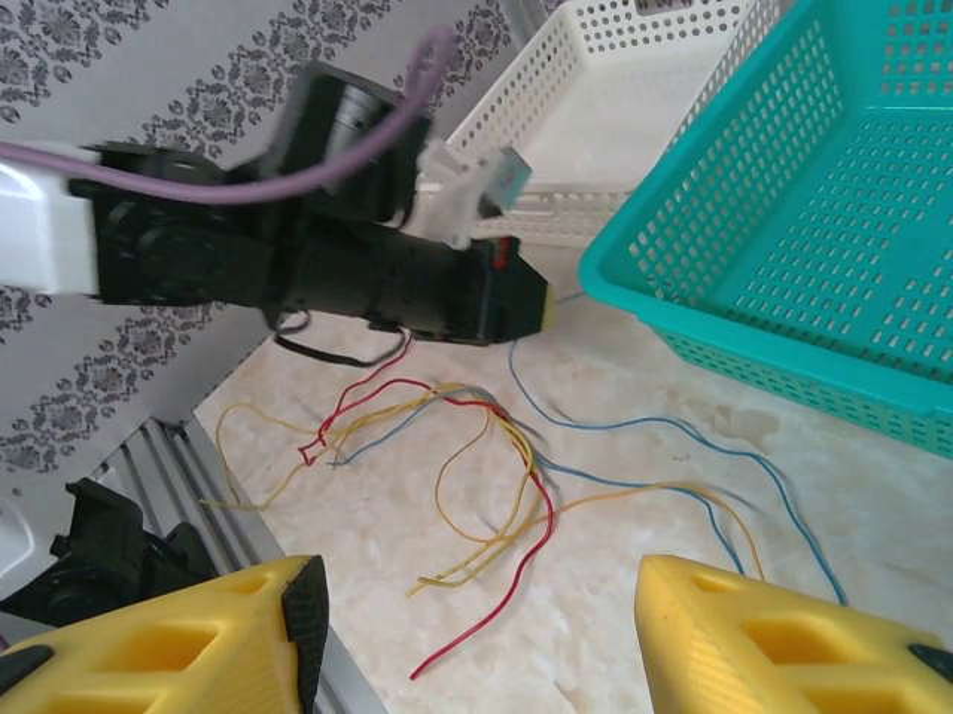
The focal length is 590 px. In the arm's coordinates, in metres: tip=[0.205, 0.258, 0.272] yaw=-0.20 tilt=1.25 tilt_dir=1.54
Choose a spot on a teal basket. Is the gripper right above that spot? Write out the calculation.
Teal basket: pixel (782, 246)
Spot straight below the gripper: below the picture
Error right in the picture ≈ 0.133 m
Error up in the picture ≈ 0.319 m
Picture right, in the arm's axes = (cos(yaw), sin(yaw)) = (cos(-0.20), sin(-0.20)) = (0.980, -0.199)
Picture up, in the arm's axes = (-sin(yaw), cos(yaw)) = (0.199, 0.980)
Move = error right × picture right + error up × picture up = 0.133 × (0.980, -0.199) + 0.319 × (0.199, 0.980) = (0.194, 0.286) m
New position = tip + move = (0.205, 0.258) + (0.194, 0.286) = (0.399, 0.544) m
Distance to move = √(0.194² + 0.286²) = 0.346 m
Lined up (within 0.02 m)? 0.346 ≥ 0.02, so no
